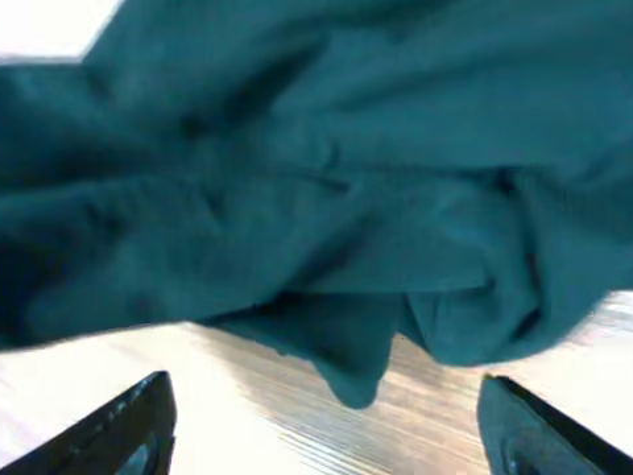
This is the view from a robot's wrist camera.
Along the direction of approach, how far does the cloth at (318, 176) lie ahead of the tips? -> 0.132 m
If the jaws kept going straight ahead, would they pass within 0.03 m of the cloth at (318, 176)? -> yes
